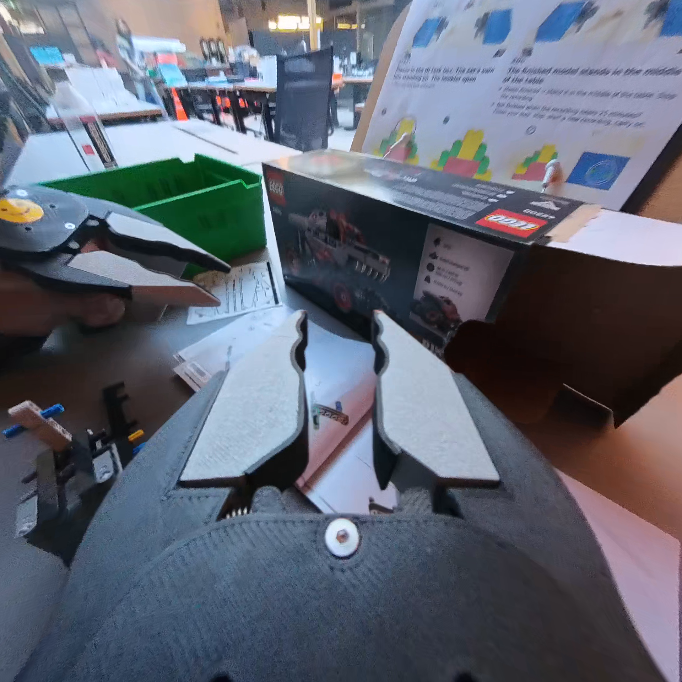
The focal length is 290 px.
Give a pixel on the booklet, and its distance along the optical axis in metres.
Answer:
(339, 369), 0.241 metres

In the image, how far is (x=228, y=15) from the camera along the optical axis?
4.917 m

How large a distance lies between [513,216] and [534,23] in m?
0.217

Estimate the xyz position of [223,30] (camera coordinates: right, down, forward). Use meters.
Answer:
(-2.041, -5.405, 4.973)

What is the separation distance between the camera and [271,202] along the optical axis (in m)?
0.308

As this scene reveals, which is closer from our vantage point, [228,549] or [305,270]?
[228,549]

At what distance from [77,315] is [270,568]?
12.40 inches

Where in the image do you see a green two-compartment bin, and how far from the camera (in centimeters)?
[191, 206], 34.7 centimeters

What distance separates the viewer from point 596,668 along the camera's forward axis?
0.037 metres

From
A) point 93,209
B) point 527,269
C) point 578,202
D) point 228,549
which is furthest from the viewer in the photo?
point 93,209

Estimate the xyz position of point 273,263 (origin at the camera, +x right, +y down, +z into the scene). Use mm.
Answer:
(-99, -114, 421)

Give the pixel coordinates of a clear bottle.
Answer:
(85, 129)

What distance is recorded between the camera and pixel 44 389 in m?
0.266

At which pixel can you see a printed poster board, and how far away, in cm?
[535,92], 24.7 cm

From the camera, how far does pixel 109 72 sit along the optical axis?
2624 mm

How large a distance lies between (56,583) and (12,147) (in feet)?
5.484

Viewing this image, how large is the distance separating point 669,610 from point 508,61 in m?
0.408

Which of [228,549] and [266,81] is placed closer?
[228,549]

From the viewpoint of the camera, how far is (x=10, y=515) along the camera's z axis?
0.191m

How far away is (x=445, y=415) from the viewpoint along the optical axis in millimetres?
79

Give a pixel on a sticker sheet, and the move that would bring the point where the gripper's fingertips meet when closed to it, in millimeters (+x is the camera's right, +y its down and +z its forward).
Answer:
(239,291), offset (-131, -50, 219)

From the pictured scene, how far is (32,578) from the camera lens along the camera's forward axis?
0.167m
